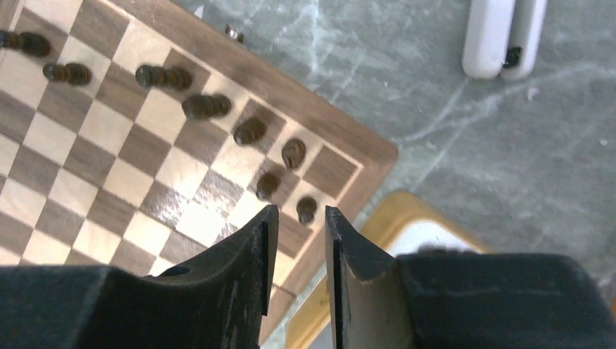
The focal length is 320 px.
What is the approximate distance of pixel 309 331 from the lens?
24.1 cm

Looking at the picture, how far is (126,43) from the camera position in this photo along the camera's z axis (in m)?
0.210

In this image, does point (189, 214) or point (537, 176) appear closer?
point (189, 214)

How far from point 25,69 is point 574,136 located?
41.3 cm

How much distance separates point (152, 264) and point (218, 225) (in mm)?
66

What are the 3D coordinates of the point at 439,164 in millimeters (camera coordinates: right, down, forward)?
(104, -7, 259)

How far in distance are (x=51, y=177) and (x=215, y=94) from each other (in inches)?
5.57

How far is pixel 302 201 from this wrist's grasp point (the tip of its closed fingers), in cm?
8.8

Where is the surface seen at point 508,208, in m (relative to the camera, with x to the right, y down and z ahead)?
(0.167, 0.030, 0.269)

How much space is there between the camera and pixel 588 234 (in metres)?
0.277

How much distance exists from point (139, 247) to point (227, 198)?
0.083 metres

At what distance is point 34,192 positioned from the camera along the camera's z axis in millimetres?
235

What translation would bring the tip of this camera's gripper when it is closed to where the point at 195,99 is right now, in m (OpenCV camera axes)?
(-0.059, -0.059, 0.023)

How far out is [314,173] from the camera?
23.4 centimetres

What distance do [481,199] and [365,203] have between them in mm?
107

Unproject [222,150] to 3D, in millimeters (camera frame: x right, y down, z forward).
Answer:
(-66, -16, 229)

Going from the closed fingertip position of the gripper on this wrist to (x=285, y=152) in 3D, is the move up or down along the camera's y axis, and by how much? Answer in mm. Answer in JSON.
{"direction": "up", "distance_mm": 32}

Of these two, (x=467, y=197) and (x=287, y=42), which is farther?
(x=467, y=197)

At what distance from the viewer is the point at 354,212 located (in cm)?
24.2

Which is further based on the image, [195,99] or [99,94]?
[99,94]

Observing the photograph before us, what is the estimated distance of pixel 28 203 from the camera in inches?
9.36

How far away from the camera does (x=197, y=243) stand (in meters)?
0.247

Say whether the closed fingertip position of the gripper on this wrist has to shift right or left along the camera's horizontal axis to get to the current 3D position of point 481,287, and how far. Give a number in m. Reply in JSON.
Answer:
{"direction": "right", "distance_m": 0.023}

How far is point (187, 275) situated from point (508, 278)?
62 mm

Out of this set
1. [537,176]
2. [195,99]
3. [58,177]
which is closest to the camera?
[195,99]

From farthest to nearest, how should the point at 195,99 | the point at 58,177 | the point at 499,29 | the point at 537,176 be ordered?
the point at 537,176
the point at 58,177
the point at 499,29
the point at 195,99

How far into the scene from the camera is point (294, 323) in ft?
0.890
